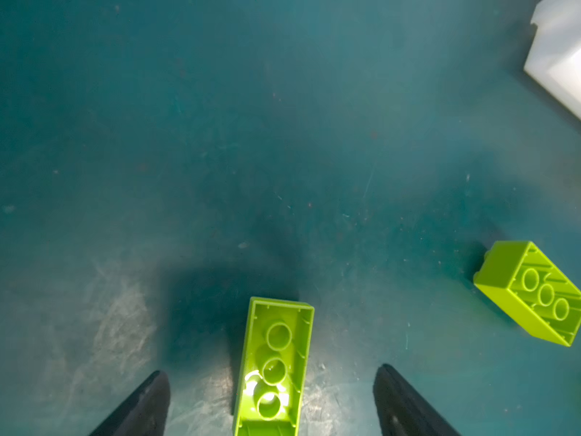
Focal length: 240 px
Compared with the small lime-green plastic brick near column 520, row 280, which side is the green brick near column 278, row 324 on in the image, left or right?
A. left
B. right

A

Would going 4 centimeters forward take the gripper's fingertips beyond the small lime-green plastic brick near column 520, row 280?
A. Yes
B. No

B

